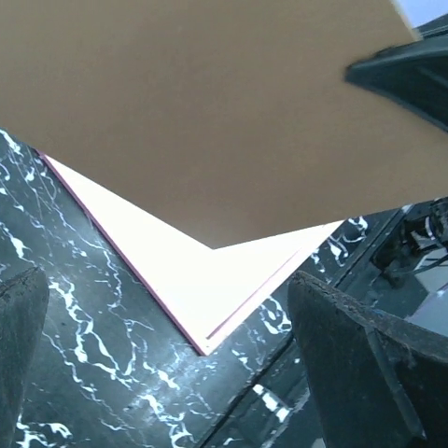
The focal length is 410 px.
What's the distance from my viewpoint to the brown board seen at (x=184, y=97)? Around 11.1 inches.
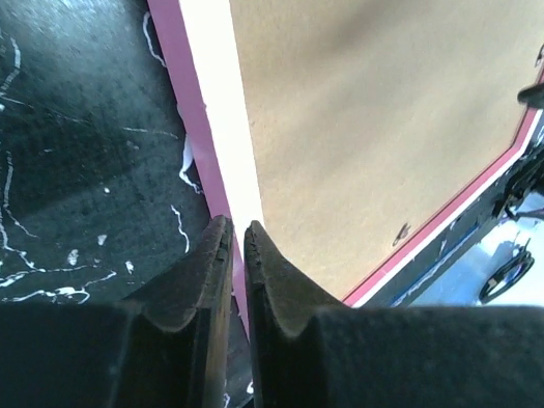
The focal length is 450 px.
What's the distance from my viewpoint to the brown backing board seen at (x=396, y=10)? Around 7.8 inches.
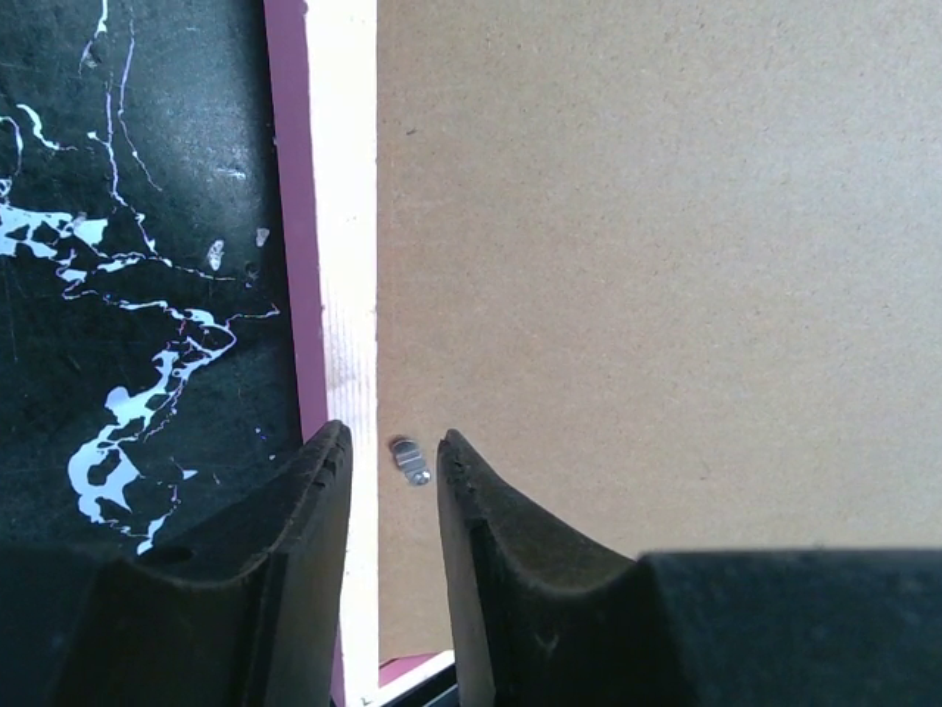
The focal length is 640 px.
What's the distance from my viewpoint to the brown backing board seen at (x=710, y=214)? Around 7.5 inches.
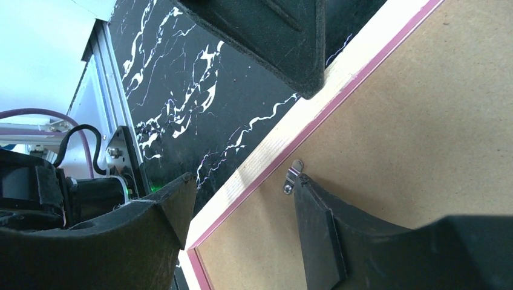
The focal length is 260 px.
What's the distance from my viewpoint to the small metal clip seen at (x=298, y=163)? Around 6.1 inches.
